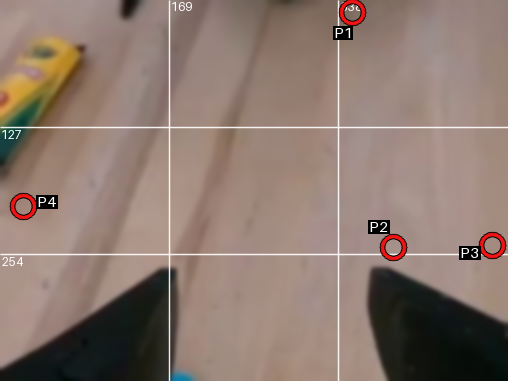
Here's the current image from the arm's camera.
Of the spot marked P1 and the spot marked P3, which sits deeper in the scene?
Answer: spot marked P1
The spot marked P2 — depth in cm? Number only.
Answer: 25.3
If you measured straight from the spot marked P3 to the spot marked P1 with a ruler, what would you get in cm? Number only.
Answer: 18.9
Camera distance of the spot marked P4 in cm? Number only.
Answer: 27.7
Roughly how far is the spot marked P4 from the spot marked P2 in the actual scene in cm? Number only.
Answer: 21.1
